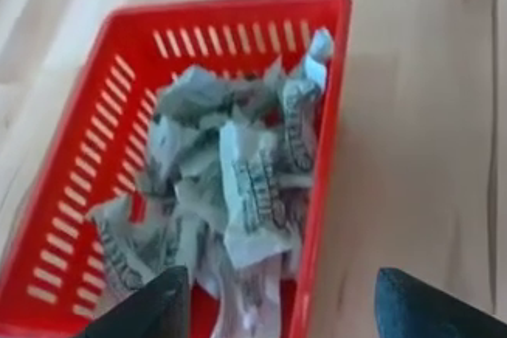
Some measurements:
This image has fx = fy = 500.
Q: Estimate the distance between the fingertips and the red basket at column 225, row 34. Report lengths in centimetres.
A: 15.1 centimetres
